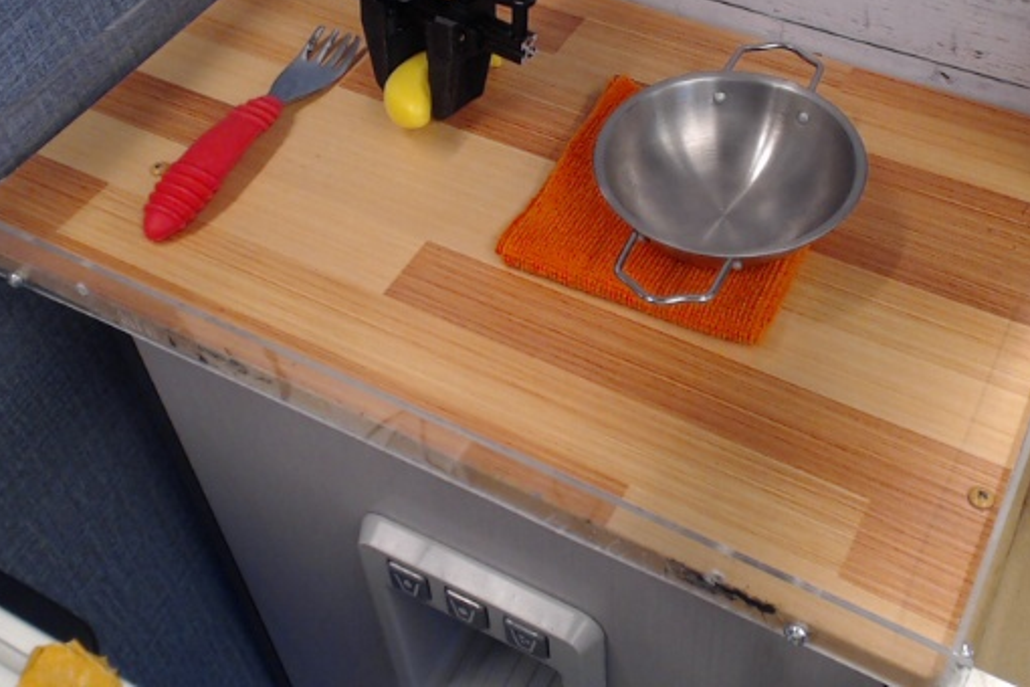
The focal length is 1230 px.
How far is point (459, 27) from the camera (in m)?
0.48
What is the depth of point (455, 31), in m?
0.48
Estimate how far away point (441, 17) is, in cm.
49.4
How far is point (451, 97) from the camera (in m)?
0.51
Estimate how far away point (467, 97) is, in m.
0.53
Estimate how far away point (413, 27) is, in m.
0.53
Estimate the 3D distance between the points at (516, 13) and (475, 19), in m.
0.02
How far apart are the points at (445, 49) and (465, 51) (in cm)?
0.8
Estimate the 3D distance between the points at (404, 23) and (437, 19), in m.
0.04
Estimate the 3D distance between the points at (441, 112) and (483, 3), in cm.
5.3
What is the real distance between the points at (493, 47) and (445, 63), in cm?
2.2
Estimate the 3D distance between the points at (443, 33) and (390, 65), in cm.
4.7
